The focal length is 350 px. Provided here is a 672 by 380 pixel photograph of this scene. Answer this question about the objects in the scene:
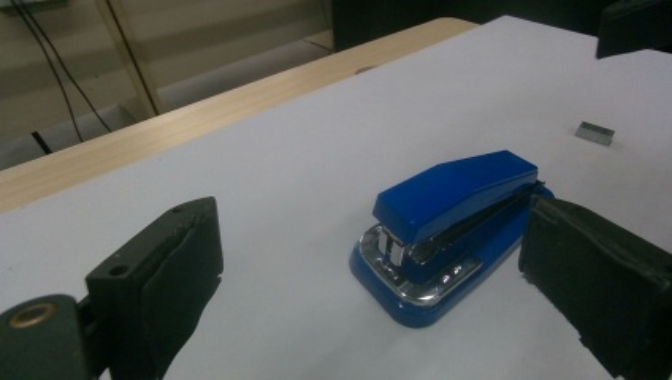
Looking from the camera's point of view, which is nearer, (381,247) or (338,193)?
(381,247)

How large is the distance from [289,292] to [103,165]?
0.742 ft

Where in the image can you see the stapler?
[447, 225]

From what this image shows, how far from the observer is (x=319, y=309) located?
17.4 cm

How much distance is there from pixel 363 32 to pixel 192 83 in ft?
2.339

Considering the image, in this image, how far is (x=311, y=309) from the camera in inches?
6.86

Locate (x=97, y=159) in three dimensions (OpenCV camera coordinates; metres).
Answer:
(-0.215, -0.028, 0.307)

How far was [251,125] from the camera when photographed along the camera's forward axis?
30.0 cm

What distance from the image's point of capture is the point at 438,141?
27.7 centimetres

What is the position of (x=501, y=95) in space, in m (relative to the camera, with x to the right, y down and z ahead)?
(0.158, -0.091, 0.328)

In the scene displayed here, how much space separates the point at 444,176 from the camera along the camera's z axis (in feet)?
0.530

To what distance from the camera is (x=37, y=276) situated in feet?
0.631

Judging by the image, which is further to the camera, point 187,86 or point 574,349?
point 187,86

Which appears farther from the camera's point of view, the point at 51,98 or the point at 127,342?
the point at 51,98

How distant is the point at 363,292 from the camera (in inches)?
7.13

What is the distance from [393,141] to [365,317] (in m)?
0.152

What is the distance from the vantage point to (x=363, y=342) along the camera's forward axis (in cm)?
16.1

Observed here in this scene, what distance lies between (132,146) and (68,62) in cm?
105.1
